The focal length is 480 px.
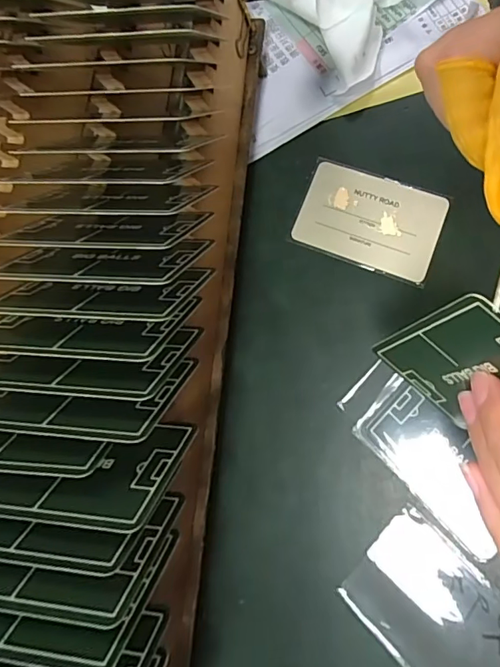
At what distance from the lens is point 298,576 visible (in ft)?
0.923

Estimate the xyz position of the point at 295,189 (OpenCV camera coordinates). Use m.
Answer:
(0.030, -0.093, 0.291)

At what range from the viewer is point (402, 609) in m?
0.267

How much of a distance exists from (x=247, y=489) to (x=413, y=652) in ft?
0.360

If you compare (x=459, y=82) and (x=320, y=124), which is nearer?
(x=459, y=82)

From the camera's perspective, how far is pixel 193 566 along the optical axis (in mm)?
277

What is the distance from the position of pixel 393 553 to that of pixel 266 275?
0.530 feet

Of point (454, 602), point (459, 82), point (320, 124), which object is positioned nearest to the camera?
point (459, 82)

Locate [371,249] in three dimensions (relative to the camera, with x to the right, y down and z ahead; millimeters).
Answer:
(74, -52, 275)

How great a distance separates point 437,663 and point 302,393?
0.140 meters

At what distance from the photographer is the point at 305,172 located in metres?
0.289

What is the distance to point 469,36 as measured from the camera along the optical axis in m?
0.128

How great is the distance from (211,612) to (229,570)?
22mm

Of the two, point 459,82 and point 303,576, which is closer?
point 459,82

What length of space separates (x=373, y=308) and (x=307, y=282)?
43mm

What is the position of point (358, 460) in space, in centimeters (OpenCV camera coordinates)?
(6.2, 6.4, 27.3)

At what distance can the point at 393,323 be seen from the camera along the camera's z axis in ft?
0.867

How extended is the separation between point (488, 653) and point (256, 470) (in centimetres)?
13.9

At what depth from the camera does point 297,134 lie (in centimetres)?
29.1

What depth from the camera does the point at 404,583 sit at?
266 mm

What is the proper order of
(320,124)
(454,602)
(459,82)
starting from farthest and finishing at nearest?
(320,124)
(454,602)
(459,82)

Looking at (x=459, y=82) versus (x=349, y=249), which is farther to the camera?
(x=349, y=249)

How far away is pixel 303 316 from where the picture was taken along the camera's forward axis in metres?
0.285
